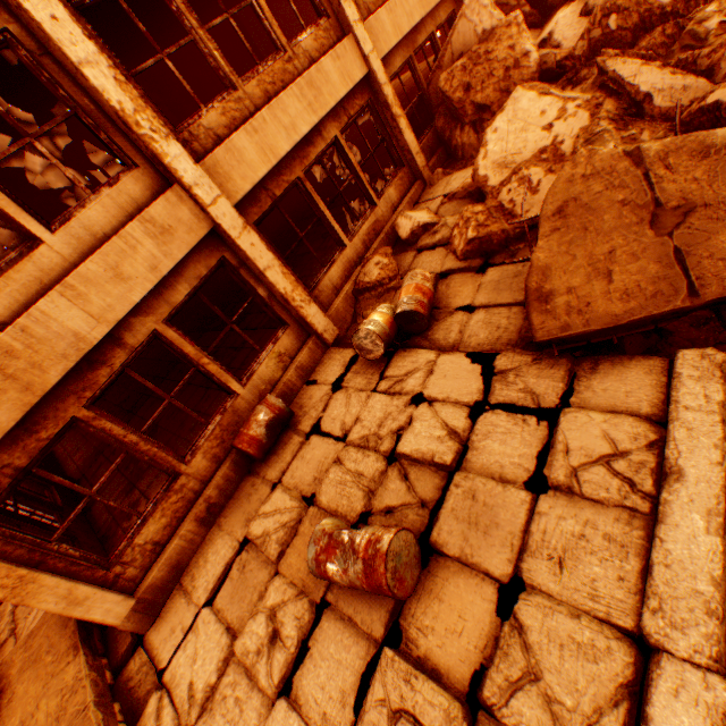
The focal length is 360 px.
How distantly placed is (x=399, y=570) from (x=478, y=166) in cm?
652

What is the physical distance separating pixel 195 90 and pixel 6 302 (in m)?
12.2

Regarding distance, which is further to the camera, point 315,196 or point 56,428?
point 315,196

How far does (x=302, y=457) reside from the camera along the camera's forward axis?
17.4 ft

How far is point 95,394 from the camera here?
4465 millimetres

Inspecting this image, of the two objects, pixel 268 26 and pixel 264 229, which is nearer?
pixel 268 26

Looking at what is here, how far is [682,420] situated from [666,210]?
1985mm

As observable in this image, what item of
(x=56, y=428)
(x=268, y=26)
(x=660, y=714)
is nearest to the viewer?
(x=660, y=714)

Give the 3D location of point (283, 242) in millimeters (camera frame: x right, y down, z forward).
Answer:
(-2637, -3983, 11969)

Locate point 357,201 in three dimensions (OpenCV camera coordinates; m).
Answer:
(-0.15, -4.62, 10.37)

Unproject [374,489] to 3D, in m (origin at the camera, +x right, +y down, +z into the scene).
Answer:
(0.14, 1.48, 4.25)

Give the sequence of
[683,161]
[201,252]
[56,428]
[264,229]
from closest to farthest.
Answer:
[683,161]
[56,428]
[201,252]
[264,229]

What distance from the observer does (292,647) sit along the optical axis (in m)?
3.53

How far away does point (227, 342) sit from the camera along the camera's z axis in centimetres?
889

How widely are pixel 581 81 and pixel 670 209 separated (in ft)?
14.3

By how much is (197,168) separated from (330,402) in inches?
151

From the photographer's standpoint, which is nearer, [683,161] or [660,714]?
[660,714]

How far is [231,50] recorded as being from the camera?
13109 millimetres

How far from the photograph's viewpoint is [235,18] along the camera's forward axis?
41.9ft

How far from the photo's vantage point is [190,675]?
13.1ft

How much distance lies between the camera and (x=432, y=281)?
5816 mm

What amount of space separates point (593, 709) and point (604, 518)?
120cm

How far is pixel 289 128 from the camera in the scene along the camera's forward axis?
6.11m
